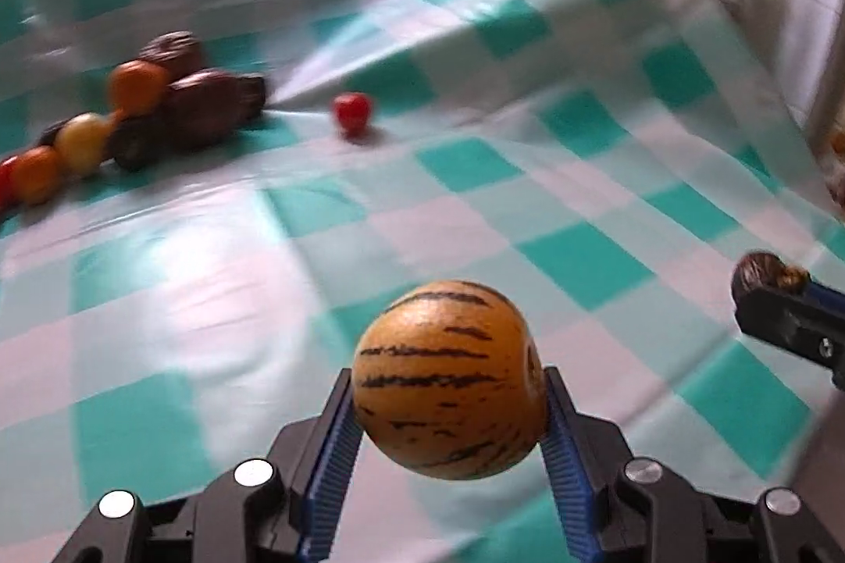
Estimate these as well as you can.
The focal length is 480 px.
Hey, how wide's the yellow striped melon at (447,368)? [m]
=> Just about 0.042 m.
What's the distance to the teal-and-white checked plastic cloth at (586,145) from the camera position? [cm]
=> Estimated at 34.9 cm.
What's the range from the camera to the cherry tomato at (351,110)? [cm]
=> Around 32.8 cm.
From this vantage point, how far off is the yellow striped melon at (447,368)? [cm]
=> Somewhere near 9.2 cm.
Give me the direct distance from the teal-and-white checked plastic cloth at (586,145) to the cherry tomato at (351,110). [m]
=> They're about 0.176 m apart.
